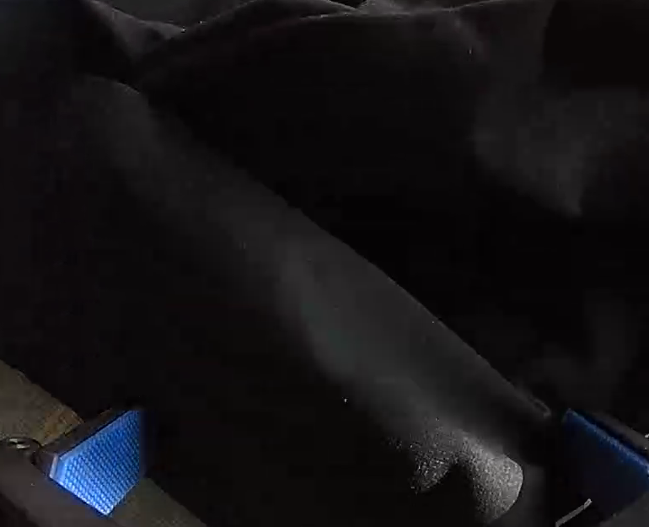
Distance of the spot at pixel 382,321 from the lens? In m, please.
0.137 meters

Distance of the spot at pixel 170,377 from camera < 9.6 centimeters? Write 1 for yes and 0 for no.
0

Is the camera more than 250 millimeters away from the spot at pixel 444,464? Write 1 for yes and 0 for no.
0

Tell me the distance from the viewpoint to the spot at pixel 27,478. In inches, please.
3.1 inches

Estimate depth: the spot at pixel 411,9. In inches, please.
5.7 inches

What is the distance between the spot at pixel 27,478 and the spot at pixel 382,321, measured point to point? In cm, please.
8.2 centimeters

